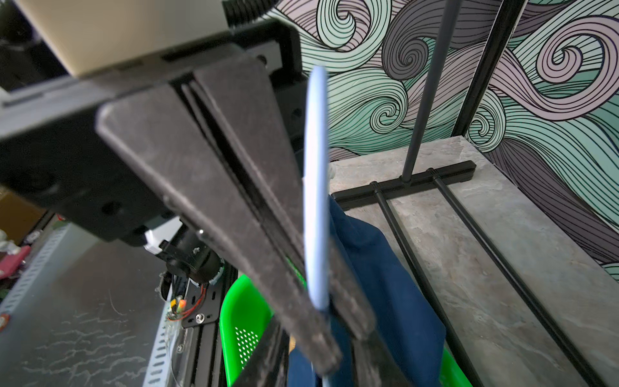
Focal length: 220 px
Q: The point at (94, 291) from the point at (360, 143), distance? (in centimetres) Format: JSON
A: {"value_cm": 73.7}
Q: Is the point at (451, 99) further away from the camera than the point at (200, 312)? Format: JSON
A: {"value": true}
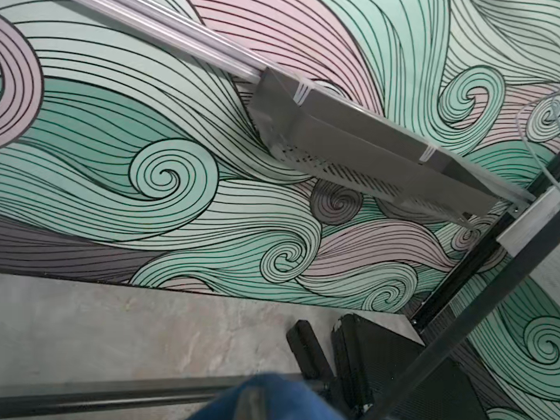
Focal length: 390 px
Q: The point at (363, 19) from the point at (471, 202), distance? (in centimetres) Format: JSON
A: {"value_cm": 29.5}
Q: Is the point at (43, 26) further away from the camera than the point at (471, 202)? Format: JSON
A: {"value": false}
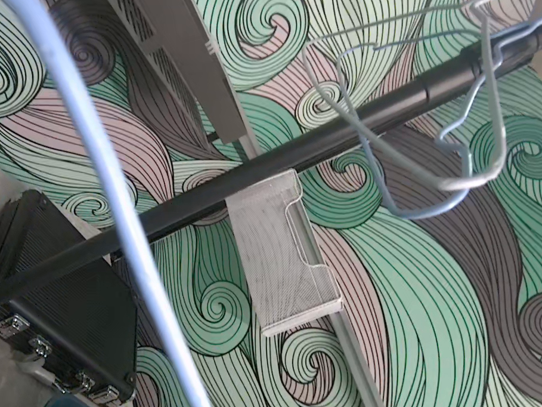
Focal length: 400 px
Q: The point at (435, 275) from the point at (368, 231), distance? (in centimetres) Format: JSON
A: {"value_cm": 14.2}
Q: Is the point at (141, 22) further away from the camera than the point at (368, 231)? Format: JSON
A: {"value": false}
